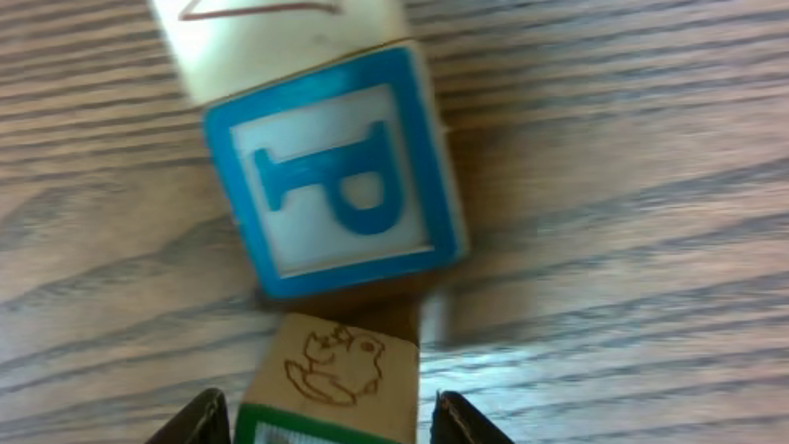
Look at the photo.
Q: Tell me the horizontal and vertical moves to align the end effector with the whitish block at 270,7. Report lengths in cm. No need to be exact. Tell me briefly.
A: 1 centimetre to the left and 7 centimetres up.
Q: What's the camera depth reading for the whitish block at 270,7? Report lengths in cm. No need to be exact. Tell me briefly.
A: Roughly 6 centimetres.
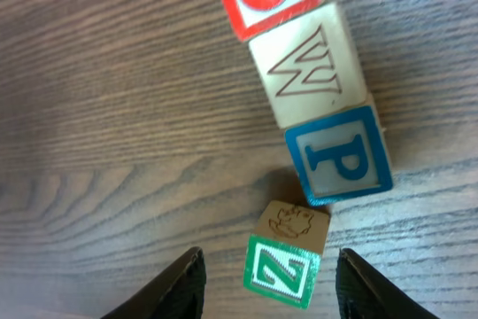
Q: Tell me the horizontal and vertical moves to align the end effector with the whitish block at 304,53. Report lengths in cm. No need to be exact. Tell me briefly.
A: 1 centimetre to the right and 6 centimetres up.
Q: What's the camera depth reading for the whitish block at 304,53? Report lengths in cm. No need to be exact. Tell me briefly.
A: Roughly 9 centimetres.
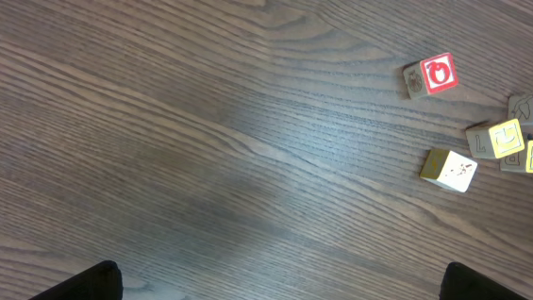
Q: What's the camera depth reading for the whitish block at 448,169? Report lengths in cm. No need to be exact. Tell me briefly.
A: Roughly 27 centimetres.
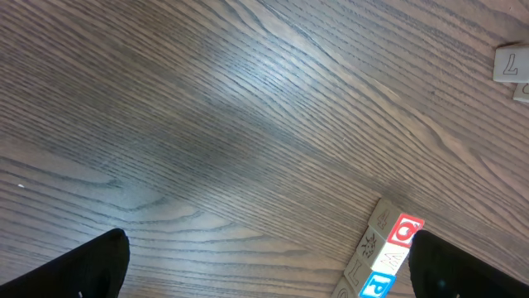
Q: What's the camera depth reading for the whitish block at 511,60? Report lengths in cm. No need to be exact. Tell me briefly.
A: Roughly 23 centimetres.
